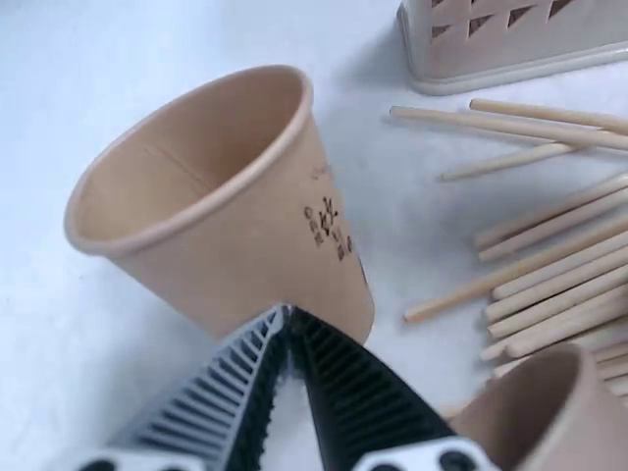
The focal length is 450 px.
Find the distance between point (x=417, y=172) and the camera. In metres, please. around 0.175 metres
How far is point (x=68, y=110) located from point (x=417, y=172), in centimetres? around 18.1 centimetres
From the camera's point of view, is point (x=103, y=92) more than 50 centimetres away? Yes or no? no
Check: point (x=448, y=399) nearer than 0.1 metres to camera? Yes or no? no
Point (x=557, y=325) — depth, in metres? around 0.145 metres
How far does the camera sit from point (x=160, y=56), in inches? around 9.0 inches
